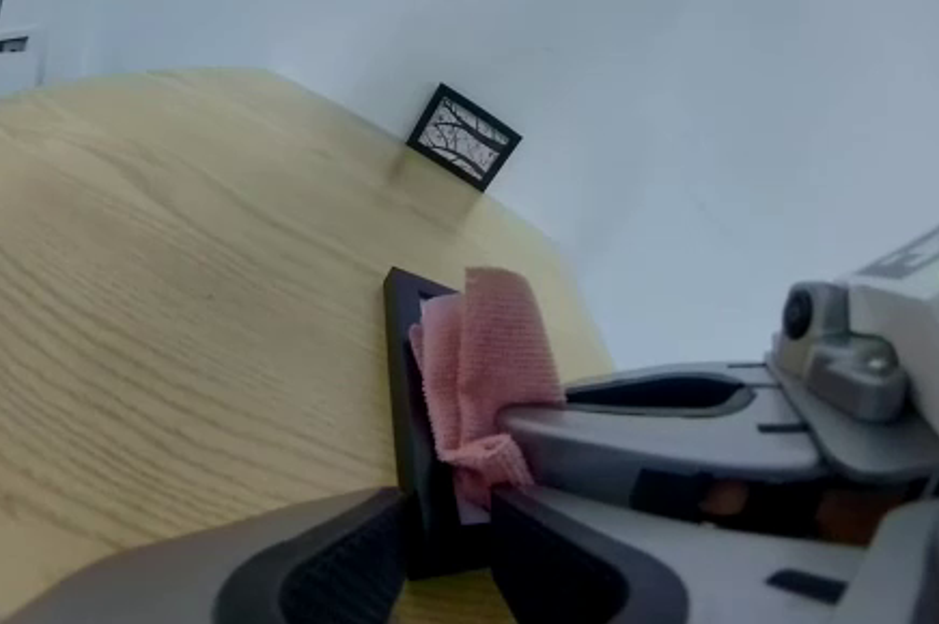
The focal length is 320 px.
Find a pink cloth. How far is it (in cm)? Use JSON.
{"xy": [479, 347], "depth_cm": 12.1}
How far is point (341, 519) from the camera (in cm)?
7.2
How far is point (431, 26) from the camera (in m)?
0.371
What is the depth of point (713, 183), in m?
0.447
